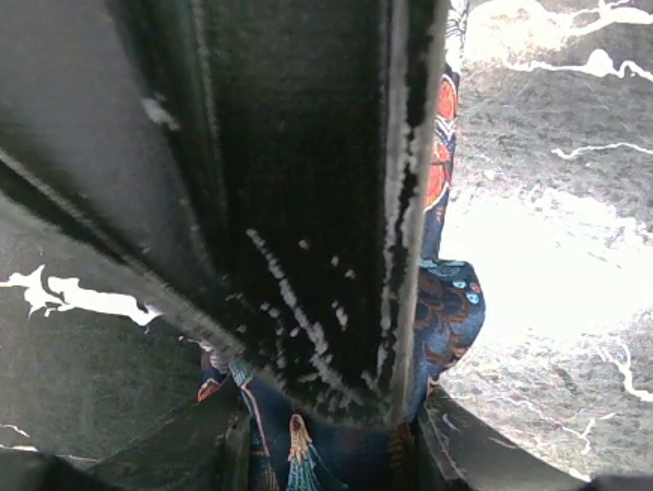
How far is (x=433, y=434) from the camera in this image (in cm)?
9.0

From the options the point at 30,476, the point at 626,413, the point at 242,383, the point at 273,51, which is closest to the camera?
the point at 30,476

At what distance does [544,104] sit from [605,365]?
7.4 cm

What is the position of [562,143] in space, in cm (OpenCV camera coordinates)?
(6.4, -2.8, 16.0)

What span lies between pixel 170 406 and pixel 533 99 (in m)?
0.128

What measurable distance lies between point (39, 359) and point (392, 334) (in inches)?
4.70

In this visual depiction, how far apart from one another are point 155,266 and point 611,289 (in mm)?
131

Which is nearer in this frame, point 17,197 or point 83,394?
point 17,197

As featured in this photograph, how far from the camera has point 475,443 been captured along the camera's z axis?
8.6 cm

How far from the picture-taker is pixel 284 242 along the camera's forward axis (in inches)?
2.69

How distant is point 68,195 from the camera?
66 mm

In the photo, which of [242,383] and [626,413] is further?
[626,413]

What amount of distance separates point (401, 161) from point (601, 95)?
0.406 ft

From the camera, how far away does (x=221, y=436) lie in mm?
88

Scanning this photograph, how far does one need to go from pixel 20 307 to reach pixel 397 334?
123 millimetres

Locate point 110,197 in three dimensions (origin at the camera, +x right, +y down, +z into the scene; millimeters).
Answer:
(-24, -5, 67)

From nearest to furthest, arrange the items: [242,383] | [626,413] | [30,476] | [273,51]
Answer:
[30,476] → [273,51] → [242,383] → [626,413]

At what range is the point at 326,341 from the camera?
0.248 ft

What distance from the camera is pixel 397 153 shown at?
6.1 cm

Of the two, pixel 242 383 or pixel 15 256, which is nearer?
pixel 242 383

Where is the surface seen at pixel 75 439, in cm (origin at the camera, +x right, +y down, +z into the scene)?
(-6.7, 5.2, 15.5)

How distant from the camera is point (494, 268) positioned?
0.157m

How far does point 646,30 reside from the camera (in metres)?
0.162
